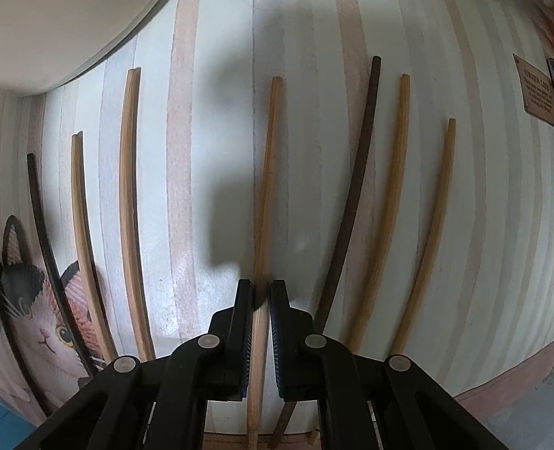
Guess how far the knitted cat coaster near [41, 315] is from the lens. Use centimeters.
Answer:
About 11.4 centimeters from the camera.
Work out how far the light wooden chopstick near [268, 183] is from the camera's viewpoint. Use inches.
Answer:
4.3 inches, roughly.
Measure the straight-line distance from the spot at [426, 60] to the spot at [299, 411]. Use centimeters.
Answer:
About 20.3 centimeters.
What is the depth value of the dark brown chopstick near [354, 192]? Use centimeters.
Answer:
It's about 11.2 centimeters away.
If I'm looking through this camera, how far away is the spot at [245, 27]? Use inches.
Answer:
Its depth is about 3.8 inches.
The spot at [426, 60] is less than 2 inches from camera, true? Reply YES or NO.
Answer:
NO
